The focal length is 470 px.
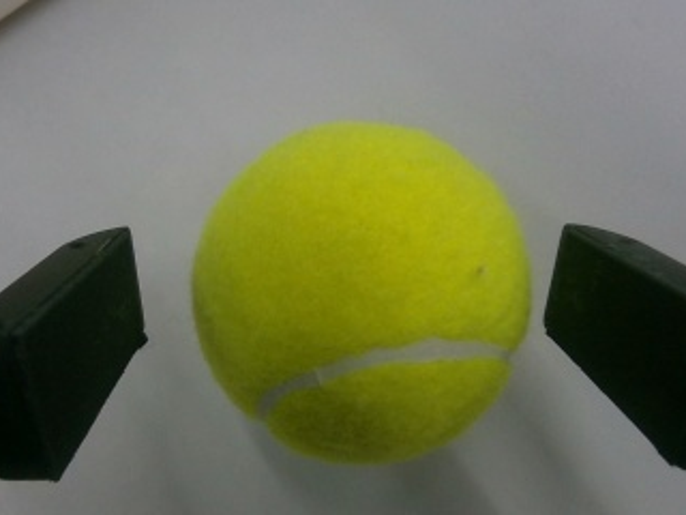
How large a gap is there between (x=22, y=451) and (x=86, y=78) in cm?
13.1

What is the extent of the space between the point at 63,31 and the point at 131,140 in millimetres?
51

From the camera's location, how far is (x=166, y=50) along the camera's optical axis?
0.495 feet

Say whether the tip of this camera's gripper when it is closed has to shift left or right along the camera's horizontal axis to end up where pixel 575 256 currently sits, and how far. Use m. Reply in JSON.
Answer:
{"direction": "right", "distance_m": 0.043}

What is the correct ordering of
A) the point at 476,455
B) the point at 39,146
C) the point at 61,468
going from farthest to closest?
the point at 39,146 → the point at 476,455 → the point at 61,468

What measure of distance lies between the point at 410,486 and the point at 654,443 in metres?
0.063

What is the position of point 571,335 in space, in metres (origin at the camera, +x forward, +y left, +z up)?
(0.093, -0.044, -0.015)

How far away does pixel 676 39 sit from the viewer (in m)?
0.148

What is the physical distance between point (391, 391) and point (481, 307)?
1.9 centimetres

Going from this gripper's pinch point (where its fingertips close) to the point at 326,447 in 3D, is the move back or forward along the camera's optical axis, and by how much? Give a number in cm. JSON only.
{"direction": "back", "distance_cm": 3.5}

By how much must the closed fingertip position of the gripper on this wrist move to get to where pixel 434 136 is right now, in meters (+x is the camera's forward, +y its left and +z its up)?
(0.030, -0.026, 0.043)

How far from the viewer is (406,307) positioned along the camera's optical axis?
0.226 feet

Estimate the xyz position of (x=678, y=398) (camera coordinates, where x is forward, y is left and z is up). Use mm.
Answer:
(71, -49, -20)

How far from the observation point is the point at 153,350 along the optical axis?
0.130m

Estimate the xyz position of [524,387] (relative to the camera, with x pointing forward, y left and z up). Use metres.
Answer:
(0.126, -0.048, -0.034)

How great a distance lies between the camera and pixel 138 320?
0.093 m

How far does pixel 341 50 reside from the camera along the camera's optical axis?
0.491 ft

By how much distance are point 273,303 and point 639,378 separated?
60 mm

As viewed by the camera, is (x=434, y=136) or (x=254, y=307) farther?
(x=434, y=136)

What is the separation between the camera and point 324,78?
0.147 metres

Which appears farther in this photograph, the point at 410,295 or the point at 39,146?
the point at 39,146

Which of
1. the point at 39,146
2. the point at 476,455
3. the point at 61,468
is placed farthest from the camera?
the point at 39,146

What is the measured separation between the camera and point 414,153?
0.079 m

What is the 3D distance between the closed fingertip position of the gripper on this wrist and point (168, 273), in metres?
0.057

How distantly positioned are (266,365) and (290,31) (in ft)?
0.395

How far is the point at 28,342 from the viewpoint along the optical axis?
5.9cm

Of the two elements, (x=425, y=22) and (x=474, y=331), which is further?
(x=425, y=22)
